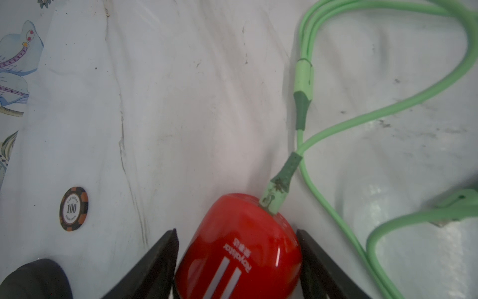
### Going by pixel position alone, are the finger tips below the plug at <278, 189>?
Yes.

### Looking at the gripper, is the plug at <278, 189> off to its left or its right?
Right.

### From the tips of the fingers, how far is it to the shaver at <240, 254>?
2.3 cm.

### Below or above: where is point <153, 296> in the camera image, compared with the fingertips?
Below.

